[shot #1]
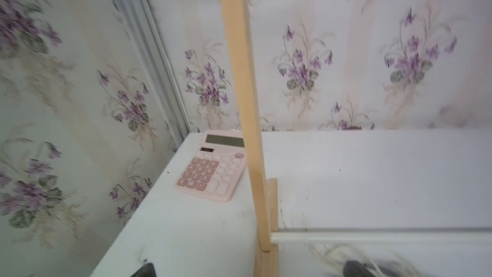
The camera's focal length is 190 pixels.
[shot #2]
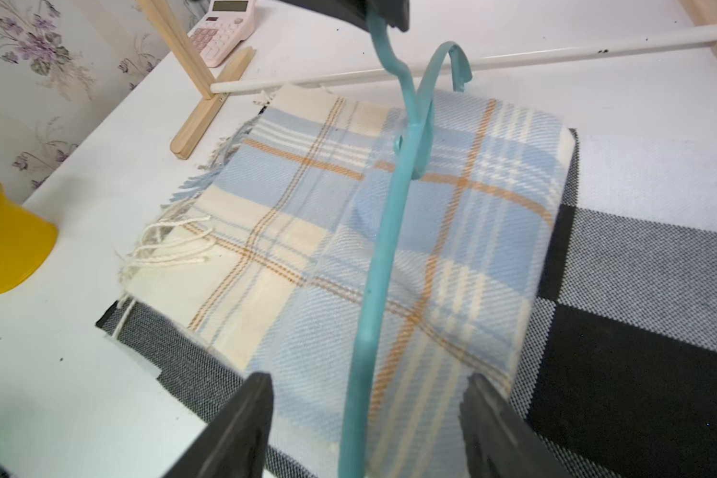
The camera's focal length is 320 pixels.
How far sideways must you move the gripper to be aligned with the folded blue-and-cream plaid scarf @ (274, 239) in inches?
left 2.9 inches
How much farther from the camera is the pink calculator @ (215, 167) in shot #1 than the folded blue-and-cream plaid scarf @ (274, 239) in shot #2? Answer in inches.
3.9 inches
